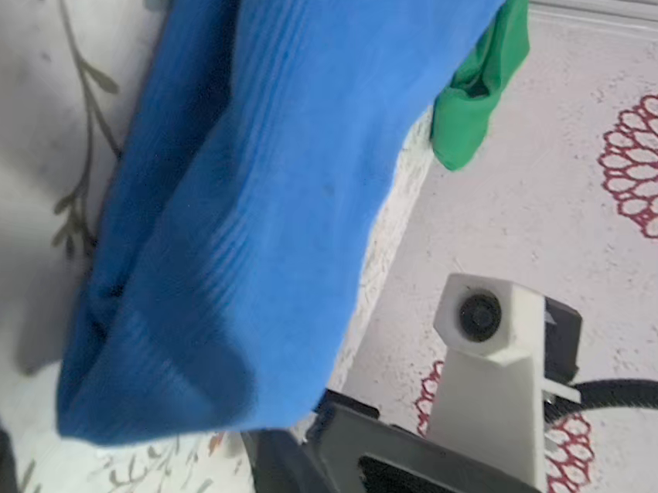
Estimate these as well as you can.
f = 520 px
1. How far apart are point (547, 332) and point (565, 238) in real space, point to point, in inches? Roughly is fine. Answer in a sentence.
The distance separating point (547, 332) and point (565, 238) is roughly 22 in.
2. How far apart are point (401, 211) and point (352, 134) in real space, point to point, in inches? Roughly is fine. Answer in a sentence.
The distance separating point (401, 211) and point (352, 134) is roughly 19 in.
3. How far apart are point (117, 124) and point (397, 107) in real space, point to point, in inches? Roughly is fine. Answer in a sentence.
The distance separating point (117, 124) and point (397, 107) is roughly 3 in.
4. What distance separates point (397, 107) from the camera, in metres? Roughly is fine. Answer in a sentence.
Point (397, 107) appears at a camera distance of 0.14 m.
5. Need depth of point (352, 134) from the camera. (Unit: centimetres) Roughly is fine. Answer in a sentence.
Relative to the camera, point (352, 134) sits at a depth of 12 cm.
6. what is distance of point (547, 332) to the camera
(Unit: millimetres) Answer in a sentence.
The camera is separated from point (547, 332) by 255 mm.
